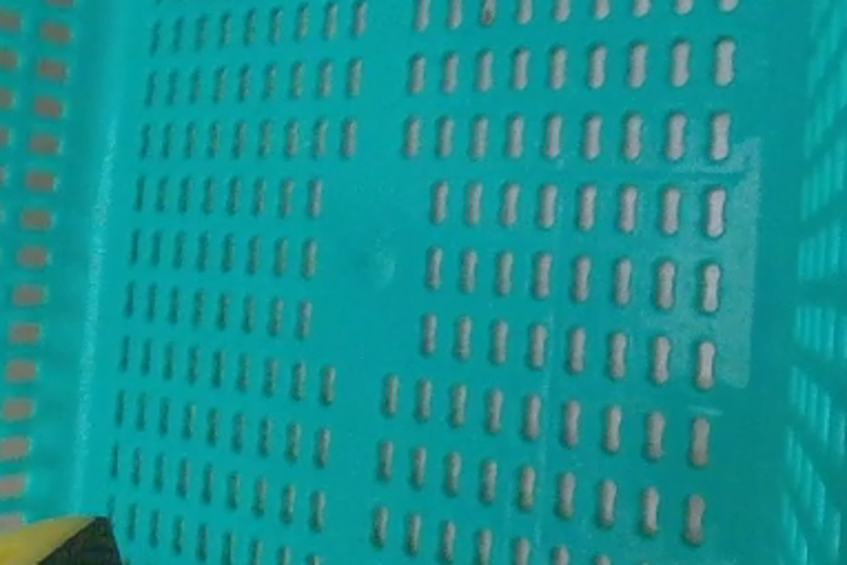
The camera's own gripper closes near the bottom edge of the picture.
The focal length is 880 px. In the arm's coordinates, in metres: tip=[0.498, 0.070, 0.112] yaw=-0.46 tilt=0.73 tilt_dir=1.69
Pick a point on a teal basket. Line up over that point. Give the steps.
Teal basket: at (495, 171)
Where the gripper would land: (665, 478)
Gap right in the picture ≈ -0.034 m
Gap up in the picture ≈ 0.059 m
Picture right, in the arm's axes = (cos(yaw), sin(yaw)) = (cos(-0.46), sin(-0.46)) = (0.896, -0.444)
Picture up, in the arm's axes = (-sin(yaw), cos(yaw)) = (0.444, 0.896)
Move = gap right × picture right + gap up × picture up = -0.034 × (0.896, -0.444) + 0.059 × (0.444, 0.896) = (-0.004, 0.068) m
Target = tip + move = (0.498, 0.070) + (-0.004, 0.068) = (0.494, 0.138) m
Length of the move = √((-0.004)² + 0.068²) = 0.068 m
Lined up to begin with (within 0.02 m)? 0.068 ≥ 0.02, so no
